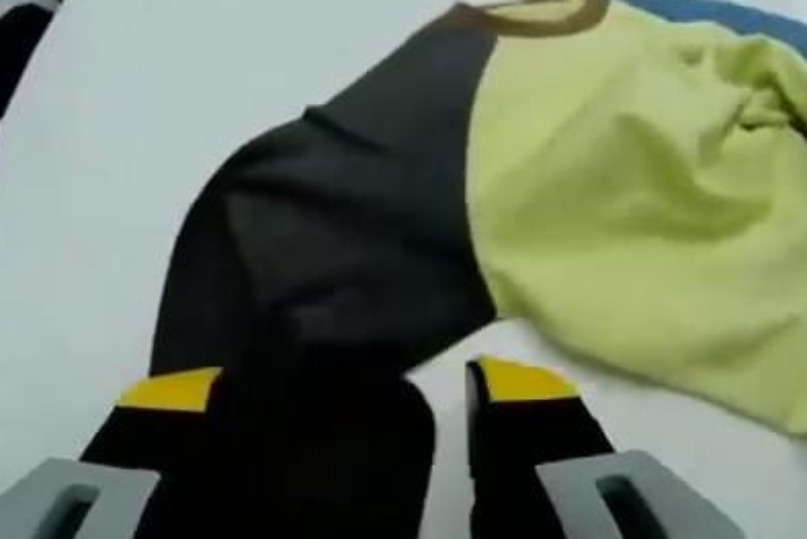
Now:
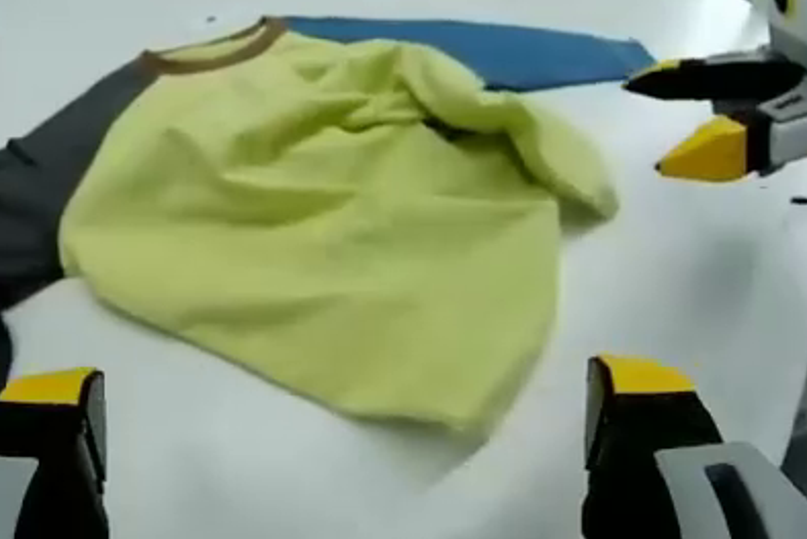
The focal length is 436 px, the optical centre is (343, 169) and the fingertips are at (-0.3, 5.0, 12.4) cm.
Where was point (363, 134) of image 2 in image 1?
[756, 134]
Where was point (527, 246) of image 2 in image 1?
out of view
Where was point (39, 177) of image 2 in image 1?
[392, 167]
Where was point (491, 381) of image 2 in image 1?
out of view
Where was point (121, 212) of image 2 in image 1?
[549, 222]
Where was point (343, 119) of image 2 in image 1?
[739, 116]
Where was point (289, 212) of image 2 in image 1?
[727, 225]
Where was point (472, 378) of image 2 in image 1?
out of view
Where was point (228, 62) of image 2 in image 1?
[572, 29]
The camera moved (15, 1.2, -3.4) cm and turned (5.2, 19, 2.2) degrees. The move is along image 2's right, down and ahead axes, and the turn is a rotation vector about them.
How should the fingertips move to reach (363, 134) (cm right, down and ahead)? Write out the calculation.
Match in image 1: (756, 134)
Lens distortion: too large to triangulate
Depth ≈ 25.2 cm
Right of the camera = (x − centre x) × depth ÷ focal length = (363 − 343) × 25.2 ÷ 436 = 1.2 cm
Down from the camera = (y − centre y) × depth ÷ focal length = (134 − 169) × 25.2 ÷ 436 = -2.0 cm
Offset = (right, down, depth) − fingertips = (1.2, -2.0, 25.2) − (-0.3, 5.0, 12.4) = (1.5, -7.0, 12.8) cm
Would closing now pinch that exact spot? no
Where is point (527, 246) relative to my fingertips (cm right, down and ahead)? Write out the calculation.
Match in image 1: out of view, so can't triangulate
Depth ≈ 20.9 cm
Right of the camera ≈ 9.5 cm
Down from the camera ≈ 4.0 cm
Offset = (right, down, depth) − fingertips = (9.5, 4.0, 20.9) − (-0.3, 5.0, 12.4) = (9.8, -1.0, 8.5) cm
Would closing now pinch that exact spot? no
